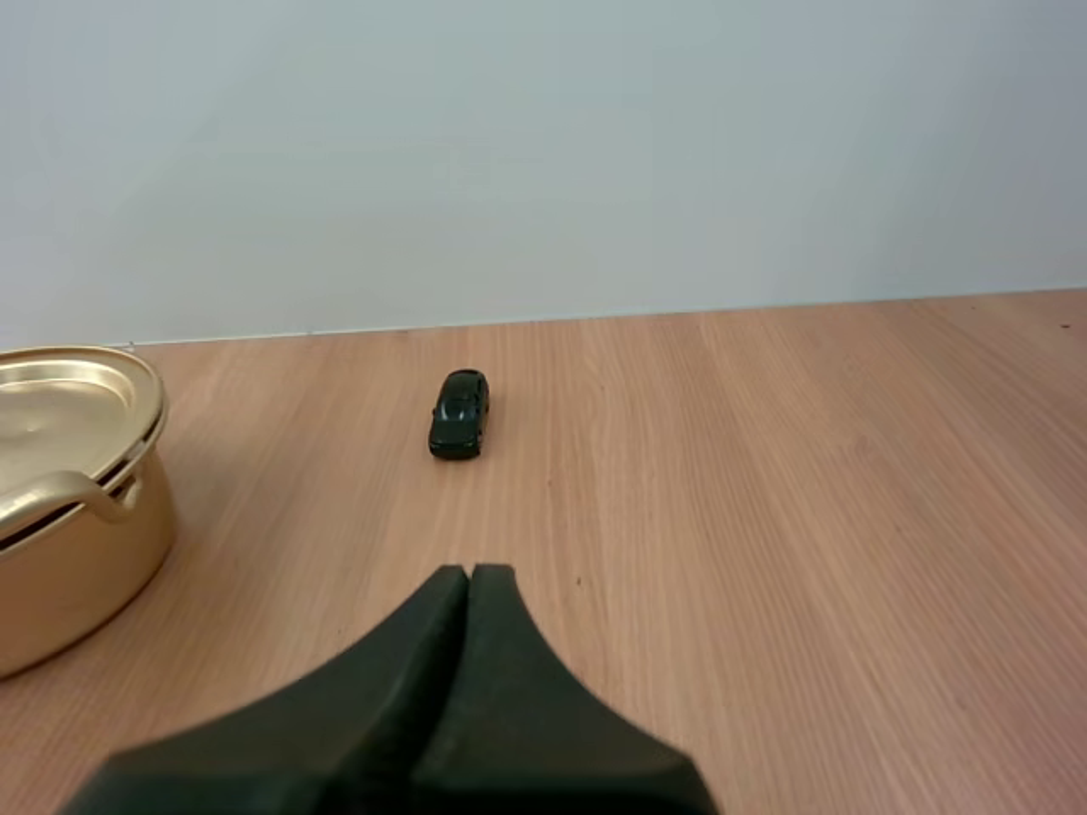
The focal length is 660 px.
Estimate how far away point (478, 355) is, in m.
0.45
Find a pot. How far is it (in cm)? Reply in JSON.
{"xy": [68, 493], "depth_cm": 22.4}
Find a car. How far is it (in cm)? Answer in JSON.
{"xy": [461, 411], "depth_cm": 36.5}
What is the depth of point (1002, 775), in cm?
20.8
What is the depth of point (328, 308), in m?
0.48
